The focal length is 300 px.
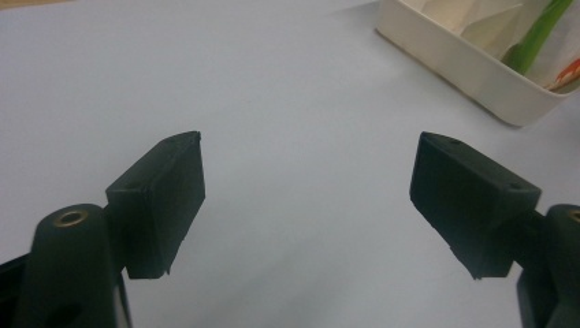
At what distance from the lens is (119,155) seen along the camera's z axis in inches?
7.99

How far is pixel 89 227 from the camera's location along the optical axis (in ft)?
0.201

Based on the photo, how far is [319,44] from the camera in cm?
34.0

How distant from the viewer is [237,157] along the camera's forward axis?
0.220 m

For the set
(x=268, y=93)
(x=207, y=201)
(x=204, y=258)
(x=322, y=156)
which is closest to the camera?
(x=204, y=258)

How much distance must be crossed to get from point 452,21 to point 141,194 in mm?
447

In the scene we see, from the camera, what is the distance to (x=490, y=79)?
0.292 m

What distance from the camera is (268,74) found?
289 millimetres

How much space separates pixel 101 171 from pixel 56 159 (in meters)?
0.030

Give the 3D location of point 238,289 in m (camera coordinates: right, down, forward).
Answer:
(-0.028, 0.070, 0.164)

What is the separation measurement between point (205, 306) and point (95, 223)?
0.370 feet

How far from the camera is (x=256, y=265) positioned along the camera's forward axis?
0.174 m

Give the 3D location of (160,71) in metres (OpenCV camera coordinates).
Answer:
(-0.114, -0.082, 0.264)

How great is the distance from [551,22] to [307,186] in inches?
9.54

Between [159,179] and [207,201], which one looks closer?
[159,179]

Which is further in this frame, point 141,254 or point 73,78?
point 73,78

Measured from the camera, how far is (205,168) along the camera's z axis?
20.9 cm

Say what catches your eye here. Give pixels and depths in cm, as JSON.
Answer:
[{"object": "container", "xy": [472, 67], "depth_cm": 29.9}, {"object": "packet", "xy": [541, 34], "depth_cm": 25.0}]
